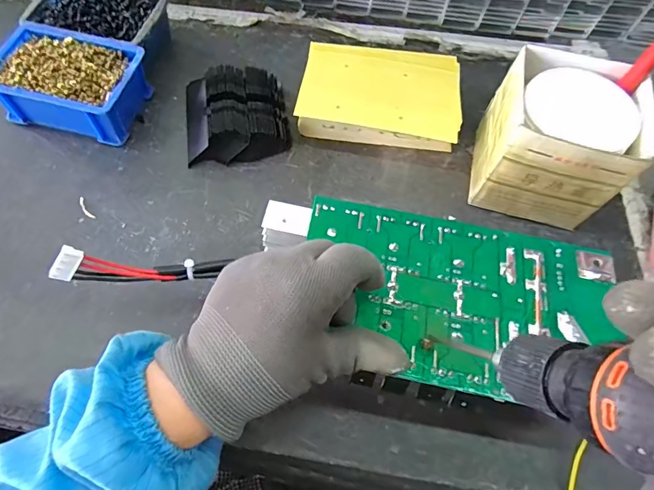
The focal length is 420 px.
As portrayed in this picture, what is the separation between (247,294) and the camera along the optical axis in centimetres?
23.0

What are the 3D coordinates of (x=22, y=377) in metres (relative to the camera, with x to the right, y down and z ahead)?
(-0.252, 0.110, 0.328)

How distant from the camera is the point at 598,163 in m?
0.36

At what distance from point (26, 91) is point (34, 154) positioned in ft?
0.22

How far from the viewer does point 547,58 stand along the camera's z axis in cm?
40.6

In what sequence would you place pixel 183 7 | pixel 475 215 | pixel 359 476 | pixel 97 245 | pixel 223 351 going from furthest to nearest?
pixel 183 7 → pixel 475 215 → pixel 97 245 → pixel 359 476 → pixel 223 351

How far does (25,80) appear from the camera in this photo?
0.41m

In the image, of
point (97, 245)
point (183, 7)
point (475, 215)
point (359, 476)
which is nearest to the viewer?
point (359, 476)

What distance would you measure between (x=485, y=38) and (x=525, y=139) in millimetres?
318

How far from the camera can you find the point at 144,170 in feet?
1.44

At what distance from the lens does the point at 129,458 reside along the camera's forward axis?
0.19m

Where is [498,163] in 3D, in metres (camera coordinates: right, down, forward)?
(0.154, -0.073, 0.397)

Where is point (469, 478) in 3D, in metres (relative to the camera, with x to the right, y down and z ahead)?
(0.106, 0.177, 0.329)

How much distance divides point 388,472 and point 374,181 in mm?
276

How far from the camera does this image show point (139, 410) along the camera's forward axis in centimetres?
21.6

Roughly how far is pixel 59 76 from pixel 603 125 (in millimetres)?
524

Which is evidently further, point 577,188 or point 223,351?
point 577,188

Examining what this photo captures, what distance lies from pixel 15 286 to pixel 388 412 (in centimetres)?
34.3

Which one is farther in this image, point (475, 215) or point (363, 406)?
point (475, 215)

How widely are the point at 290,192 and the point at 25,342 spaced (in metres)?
0.28

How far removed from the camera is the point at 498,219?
0.45 metres

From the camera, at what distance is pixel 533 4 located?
0.58 meters

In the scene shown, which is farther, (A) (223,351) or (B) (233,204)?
(B) (233,204)
